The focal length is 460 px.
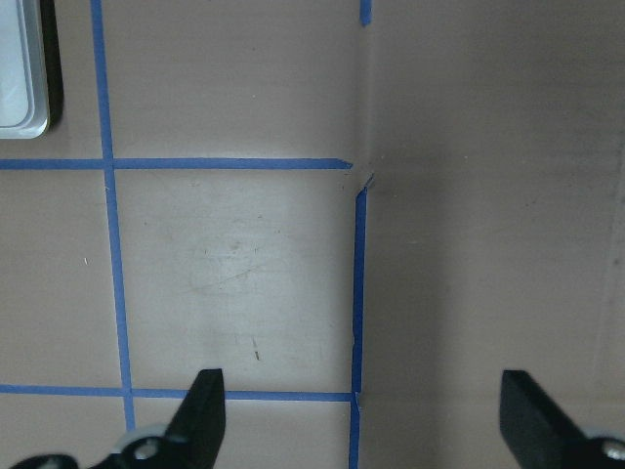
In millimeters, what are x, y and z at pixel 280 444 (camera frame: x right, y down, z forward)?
(-43, 229, 495)

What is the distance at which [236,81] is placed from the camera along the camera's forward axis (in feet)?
1.351

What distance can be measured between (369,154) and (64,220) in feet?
0.987

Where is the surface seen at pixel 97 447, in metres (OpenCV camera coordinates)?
(-0.246, 0.235, 0.500)

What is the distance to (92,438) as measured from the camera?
0.498 metres

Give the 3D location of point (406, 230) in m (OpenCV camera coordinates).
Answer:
(0.083, -0.003, 0.440)

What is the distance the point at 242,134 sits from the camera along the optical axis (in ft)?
1.386

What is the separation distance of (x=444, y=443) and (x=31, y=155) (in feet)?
1.668

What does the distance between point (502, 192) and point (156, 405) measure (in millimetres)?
415

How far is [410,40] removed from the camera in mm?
402

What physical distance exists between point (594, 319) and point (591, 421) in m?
0.119

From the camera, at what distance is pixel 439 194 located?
1.417 ft

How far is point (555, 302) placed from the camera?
0.454m

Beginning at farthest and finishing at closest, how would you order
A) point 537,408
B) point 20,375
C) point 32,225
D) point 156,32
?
point 20,375 > point 32,225 > point 156,32 > point 537,408

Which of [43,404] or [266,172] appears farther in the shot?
[43,404]

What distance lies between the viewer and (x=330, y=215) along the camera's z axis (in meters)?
0.438

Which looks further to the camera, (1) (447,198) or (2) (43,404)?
(2) (43,404)

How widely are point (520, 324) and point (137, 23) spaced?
1.513 ft

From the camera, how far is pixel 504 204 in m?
0.433

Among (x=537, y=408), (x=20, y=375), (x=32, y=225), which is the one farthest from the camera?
(x=20, y=375)

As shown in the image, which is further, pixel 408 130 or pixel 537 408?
pixel 408 130

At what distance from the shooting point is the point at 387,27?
40.0 cm

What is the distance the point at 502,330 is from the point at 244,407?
0.280 meters
